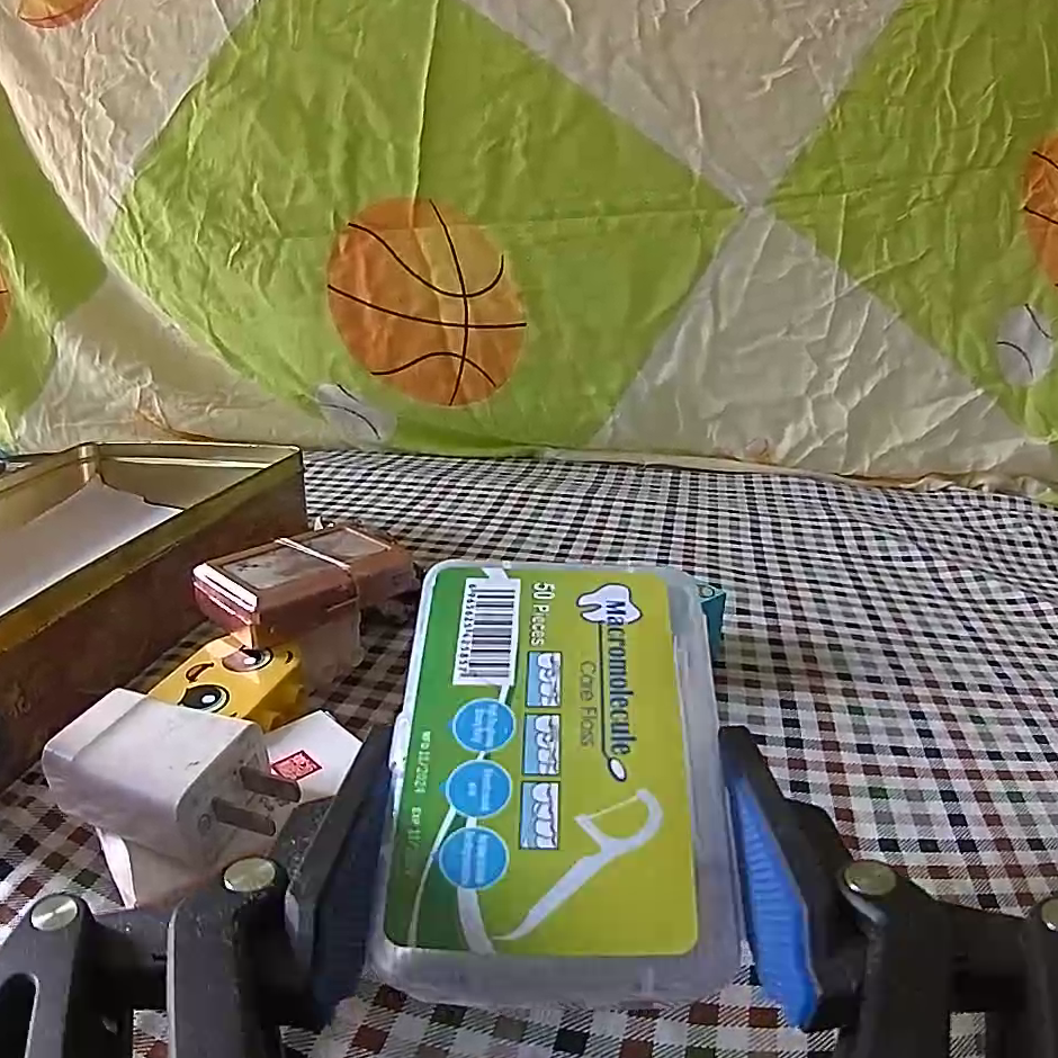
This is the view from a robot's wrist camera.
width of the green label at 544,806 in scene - 0.042 meters
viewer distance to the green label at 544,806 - 0.094 meters
